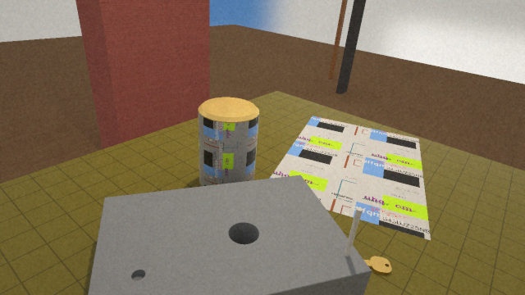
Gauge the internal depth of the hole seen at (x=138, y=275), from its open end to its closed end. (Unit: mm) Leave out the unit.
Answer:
5
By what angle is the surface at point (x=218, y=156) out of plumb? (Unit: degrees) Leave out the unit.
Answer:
0
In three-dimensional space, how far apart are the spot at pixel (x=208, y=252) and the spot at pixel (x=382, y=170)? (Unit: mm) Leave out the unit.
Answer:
331
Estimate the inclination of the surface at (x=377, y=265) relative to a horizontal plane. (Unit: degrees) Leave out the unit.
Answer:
1
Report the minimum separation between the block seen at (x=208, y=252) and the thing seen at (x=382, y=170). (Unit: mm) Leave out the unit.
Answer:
9
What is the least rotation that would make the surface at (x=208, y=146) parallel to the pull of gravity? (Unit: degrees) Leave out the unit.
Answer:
0
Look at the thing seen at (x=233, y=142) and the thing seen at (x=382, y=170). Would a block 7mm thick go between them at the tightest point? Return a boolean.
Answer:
True
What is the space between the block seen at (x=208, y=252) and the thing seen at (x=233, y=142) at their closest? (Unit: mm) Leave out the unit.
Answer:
31
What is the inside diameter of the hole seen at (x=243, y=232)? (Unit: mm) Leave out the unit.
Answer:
28
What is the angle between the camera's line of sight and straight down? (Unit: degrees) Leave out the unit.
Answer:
62
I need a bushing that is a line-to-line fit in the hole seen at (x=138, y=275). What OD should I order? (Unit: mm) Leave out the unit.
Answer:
10
